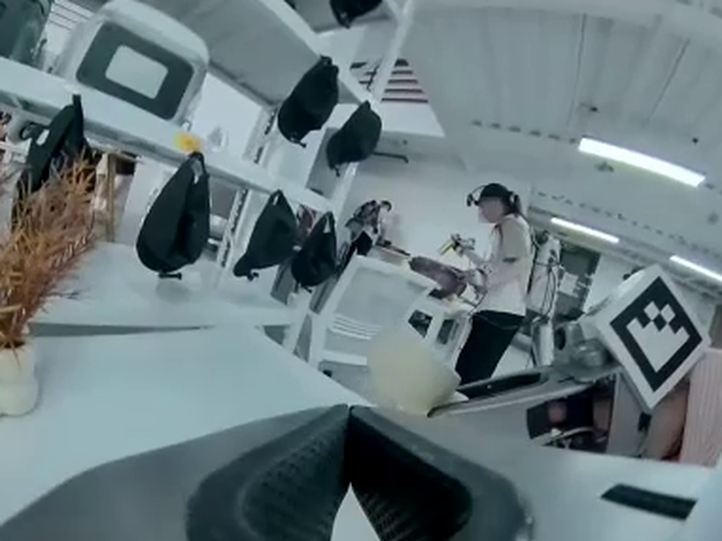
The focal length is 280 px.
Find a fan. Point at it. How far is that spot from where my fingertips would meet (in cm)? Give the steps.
Where the fingertips would meet: at (359, 401), depth ≈ 11.0 cm
Fan: at (409, 369), depth ≈ 18.1 cm
Ahead = object depth − fingertip depth = 18.1 − 11.0 = 7.1 cm
Right of the fingertips ≈ 3.8 cm
Down from the fingertips ≈ 1.3 cm
Straight-line distance = √(ahead² + right² + down²) = √(7.1² + 3.8² + 1.3²) = 8.2 cm
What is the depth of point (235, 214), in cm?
136.2
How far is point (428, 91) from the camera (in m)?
2.47
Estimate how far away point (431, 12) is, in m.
1.68
